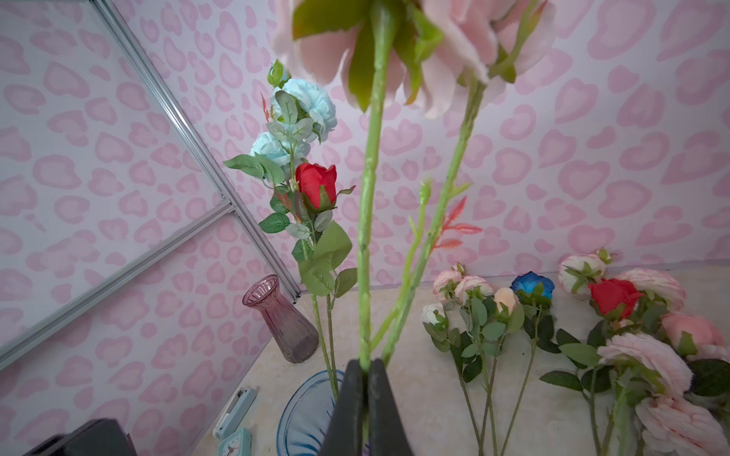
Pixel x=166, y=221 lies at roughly 71 cm from the camera.
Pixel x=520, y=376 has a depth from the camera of 43 cm.
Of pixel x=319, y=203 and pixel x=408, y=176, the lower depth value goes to pixel x=319, y=203.
